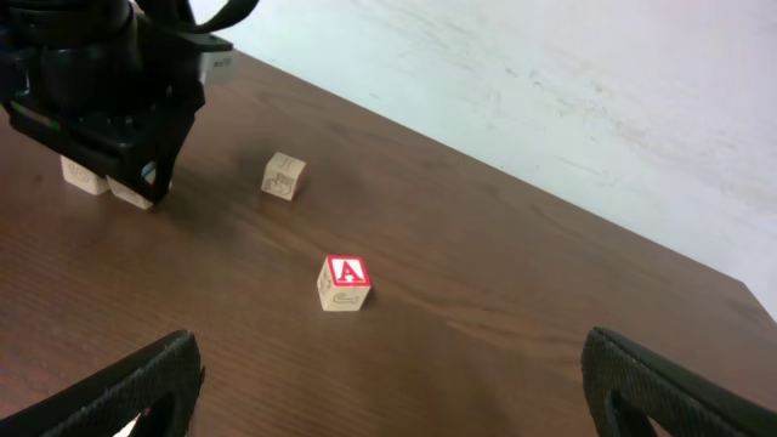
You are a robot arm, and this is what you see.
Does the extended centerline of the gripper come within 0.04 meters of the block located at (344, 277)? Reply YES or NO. NO.
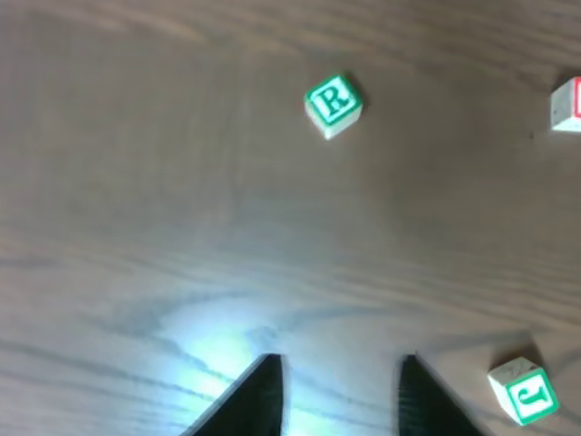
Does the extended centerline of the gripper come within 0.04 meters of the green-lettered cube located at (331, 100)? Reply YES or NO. YES.
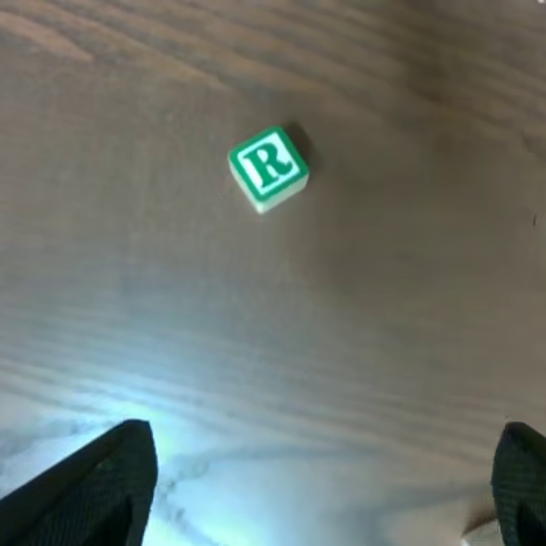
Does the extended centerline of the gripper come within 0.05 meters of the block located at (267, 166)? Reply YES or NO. YES.
